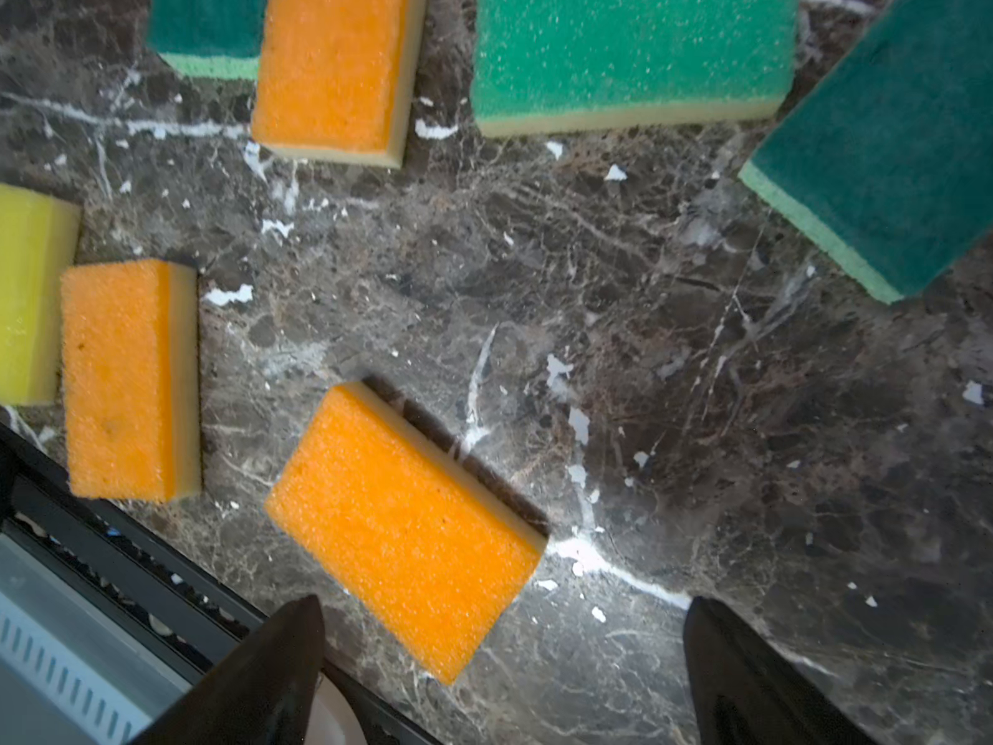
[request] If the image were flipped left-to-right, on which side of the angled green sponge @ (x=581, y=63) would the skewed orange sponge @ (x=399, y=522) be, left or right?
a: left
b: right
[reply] b
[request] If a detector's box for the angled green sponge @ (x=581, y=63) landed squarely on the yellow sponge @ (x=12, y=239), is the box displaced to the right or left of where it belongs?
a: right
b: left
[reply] b
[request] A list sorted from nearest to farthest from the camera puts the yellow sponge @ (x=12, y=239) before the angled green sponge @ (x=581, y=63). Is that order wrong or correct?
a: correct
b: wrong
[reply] b
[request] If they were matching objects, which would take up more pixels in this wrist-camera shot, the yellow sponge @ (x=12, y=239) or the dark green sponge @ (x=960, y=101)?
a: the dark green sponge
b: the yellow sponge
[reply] a
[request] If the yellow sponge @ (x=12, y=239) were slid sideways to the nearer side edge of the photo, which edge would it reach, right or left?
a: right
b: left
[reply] b
